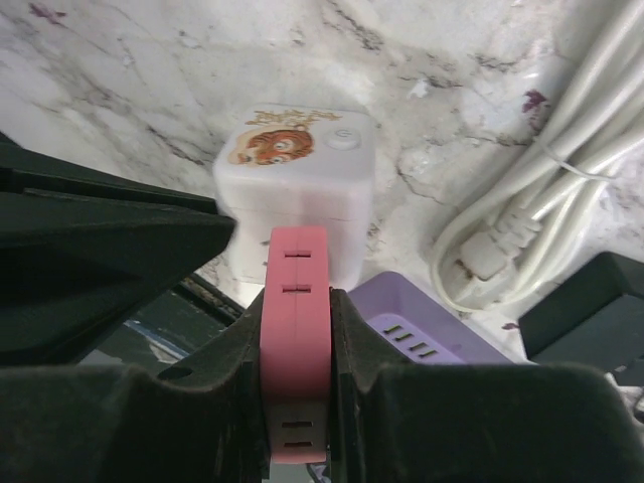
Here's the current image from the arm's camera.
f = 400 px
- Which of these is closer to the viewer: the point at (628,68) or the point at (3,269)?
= point at (3,269)
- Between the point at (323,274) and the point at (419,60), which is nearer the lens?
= point at (323,274)
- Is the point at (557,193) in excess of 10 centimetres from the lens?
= yes
